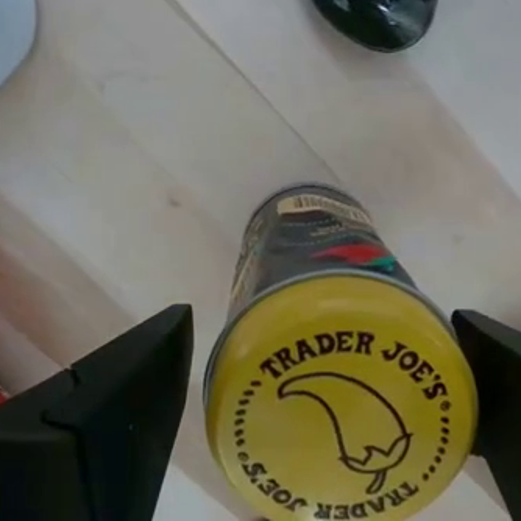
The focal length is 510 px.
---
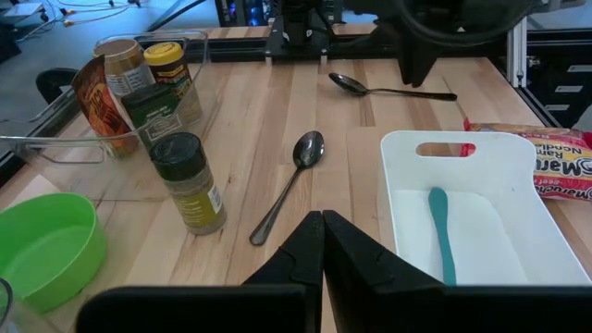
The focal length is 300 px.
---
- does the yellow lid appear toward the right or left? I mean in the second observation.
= left
